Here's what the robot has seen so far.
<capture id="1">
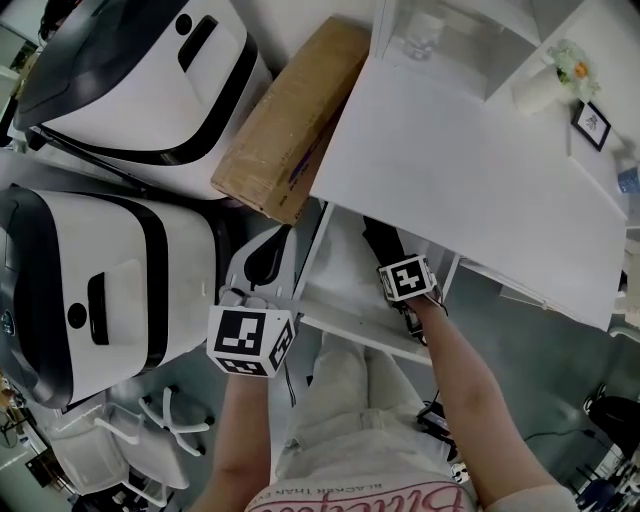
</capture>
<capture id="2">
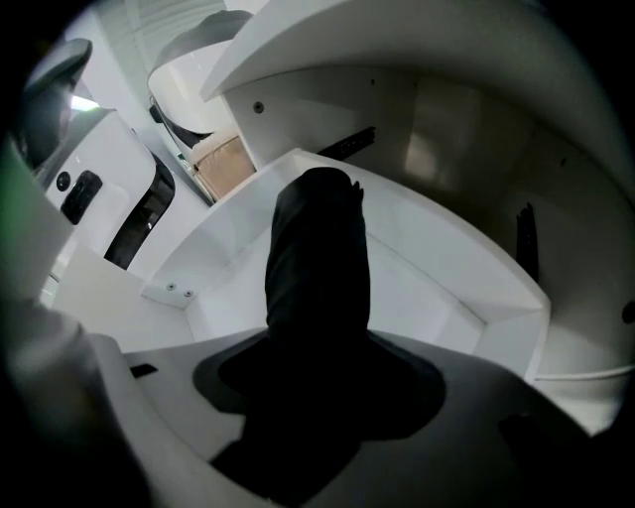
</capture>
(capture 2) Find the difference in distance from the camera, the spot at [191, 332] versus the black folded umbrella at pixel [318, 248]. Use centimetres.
7.3
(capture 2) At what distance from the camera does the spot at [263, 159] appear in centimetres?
17.9
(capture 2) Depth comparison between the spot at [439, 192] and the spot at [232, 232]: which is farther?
spot at [439, 192]
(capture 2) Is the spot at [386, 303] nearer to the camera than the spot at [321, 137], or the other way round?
spot at [386, 303]
